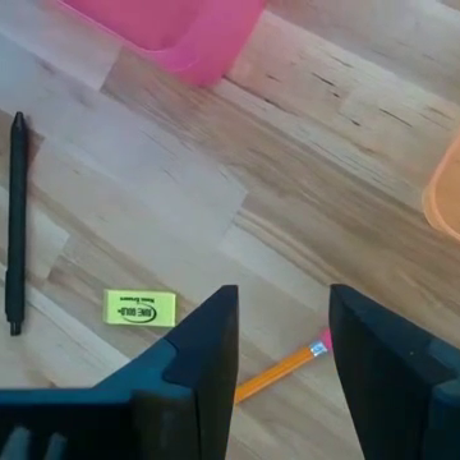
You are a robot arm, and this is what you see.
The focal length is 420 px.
If the items were listed from top to bottom as they appear in the image, would the yellow-green eraser located at (134, 307) come after the black pen located at (18, 164)? -> yes
Is it true or false that the black pen located at (18, 164) lies on the side of the long orange pencil located at (320, 346) opposite the right? -> true
If objects were handed over in order from the top of the image to the bottom, which of the black pen located at (18, 164) or the yellow-green eraser located at (134, 307) would be handed over last? -> the yellow-green eraser
A horizontal scan of the image sees the black pen located at (18, 164) before the long orange pencil located at (320, 346). At which edge, left or right, does the scan finish? -> right
